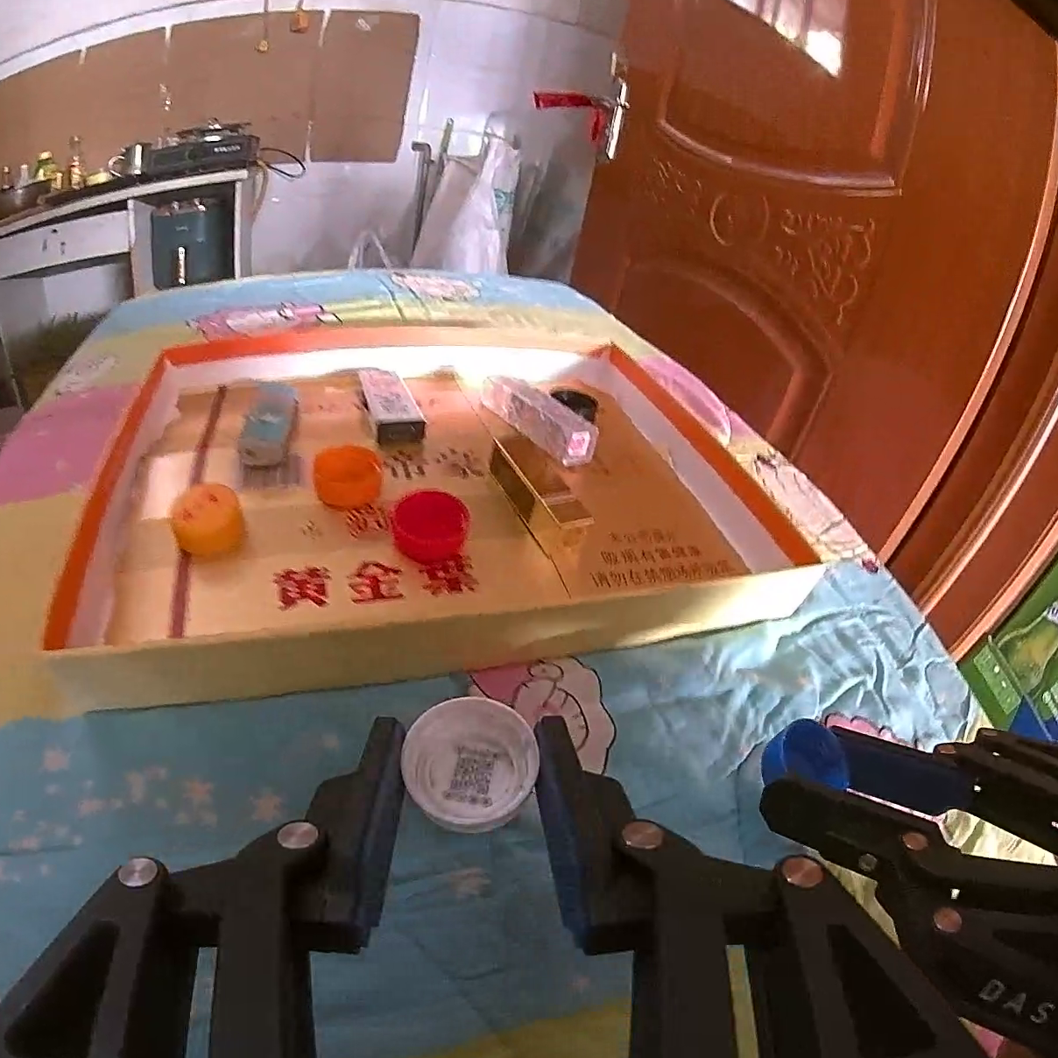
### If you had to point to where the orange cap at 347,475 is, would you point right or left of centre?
left

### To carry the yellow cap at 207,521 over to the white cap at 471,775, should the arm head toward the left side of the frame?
no

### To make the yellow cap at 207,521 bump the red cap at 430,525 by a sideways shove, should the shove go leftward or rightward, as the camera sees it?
rightward

